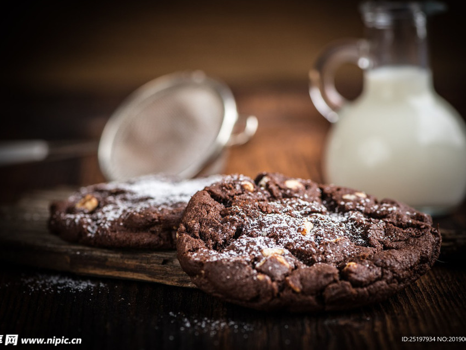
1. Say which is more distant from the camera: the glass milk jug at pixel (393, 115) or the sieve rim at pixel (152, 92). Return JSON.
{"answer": "sieve rim"}
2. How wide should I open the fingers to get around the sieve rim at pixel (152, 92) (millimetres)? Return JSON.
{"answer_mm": 75}
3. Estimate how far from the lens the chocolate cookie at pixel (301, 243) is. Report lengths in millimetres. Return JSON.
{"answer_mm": 280}
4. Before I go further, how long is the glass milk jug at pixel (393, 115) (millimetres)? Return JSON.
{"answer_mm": 94}
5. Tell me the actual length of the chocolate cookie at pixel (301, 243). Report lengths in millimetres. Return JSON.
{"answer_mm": 86}
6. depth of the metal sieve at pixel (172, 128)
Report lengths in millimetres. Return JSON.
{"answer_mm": 447}
